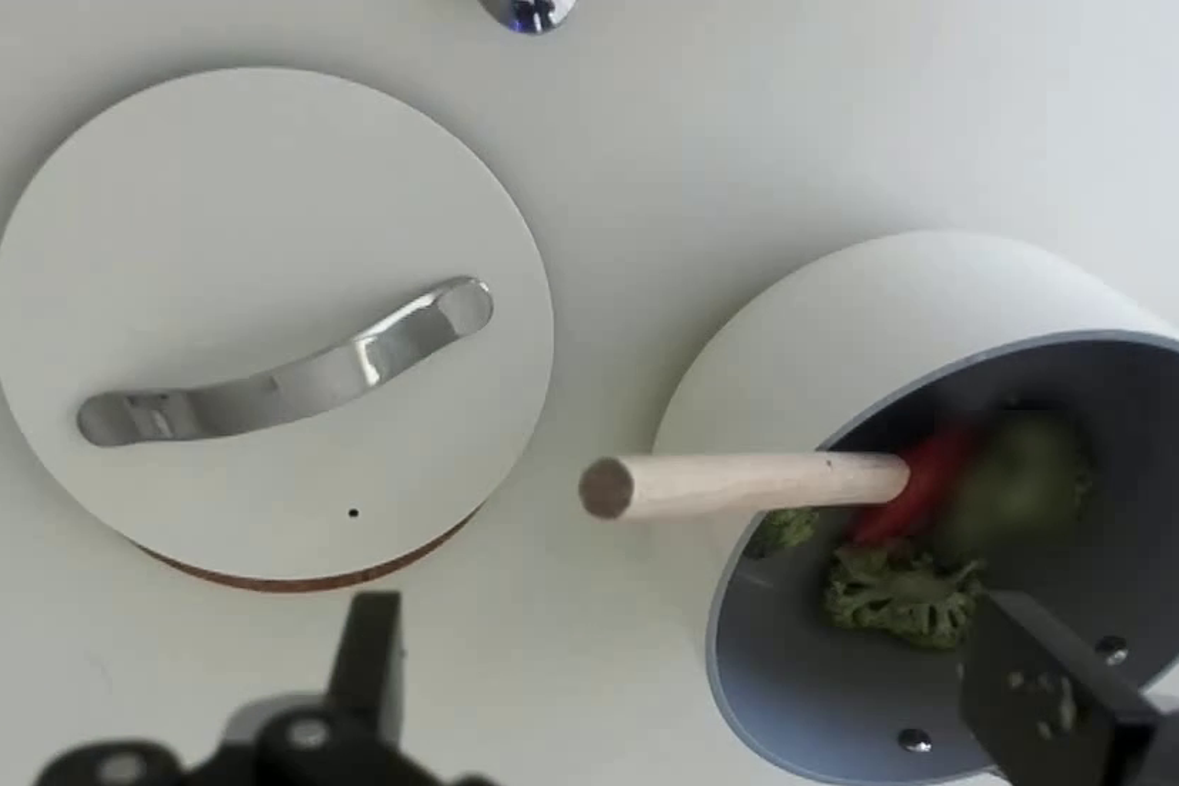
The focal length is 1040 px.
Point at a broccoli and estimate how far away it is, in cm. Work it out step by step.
Location: (892, 595)
Opposite edges: (894, 634), (912, 551)
Apparent span = √((912 - 894)² + (634 - 551)²) = 85 px
Real span ≈ 3.9 cm
Depth = focal length · real span / apparent span = 1040 · 3.9 / 85 = 47.7 cm
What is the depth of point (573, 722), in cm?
54.7
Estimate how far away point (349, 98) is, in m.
0.345
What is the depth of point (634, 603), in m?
0.505
